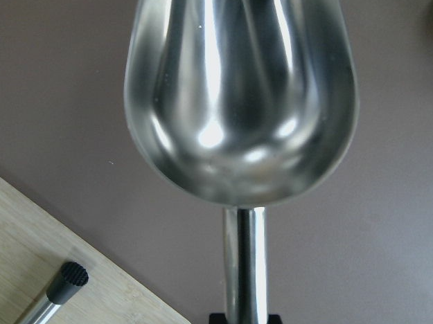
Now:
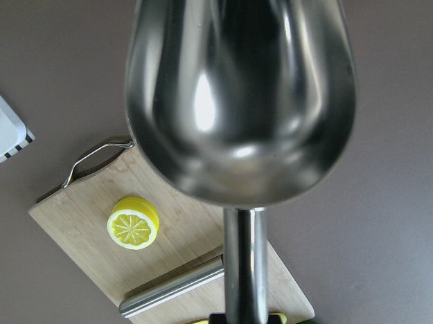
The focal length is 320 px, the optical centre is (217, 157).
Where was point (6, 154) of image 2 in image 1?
out of view
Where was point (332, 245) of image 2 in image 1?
[176, 242]
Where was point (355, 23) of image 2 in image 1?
[88, 12]
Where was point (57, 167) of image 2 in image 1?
out of view
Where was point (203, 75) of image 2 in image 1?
moved
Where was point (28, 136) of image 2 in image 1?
out of view
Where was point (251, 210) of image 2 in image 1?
moved
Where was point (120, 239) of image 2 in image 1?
out of view
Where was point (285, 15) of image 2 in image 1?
moved
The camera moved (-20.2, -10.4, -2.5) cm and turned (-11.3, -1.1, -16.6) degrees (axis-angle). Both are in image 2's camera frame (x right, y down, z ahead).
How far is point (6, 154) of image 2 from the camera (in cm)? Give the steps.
Match in image 1: out of view, so can't triangulate
Estimated depth: about 39.0 cm
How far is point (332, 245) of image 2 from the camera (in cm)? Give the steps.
Match in image 1: (176, 242)
Lens distortion: small
With the camera's turn undone = (176, 242) rotated by (11.3, 1.1, 16.6) degrees = (170, 164)
Shift in x = 170 - 332 = -162 px
Pixels from centre = 170 - 217 = -47 px
Depth = (focal length * move right - pixels from centre * move ahead) / shift = (320 * (-20.2) - (-47) * (-2.5)) / (-162) = (-6464 - 117.5) / (-162) = -6581.5 / (-162) = 40.6 cm
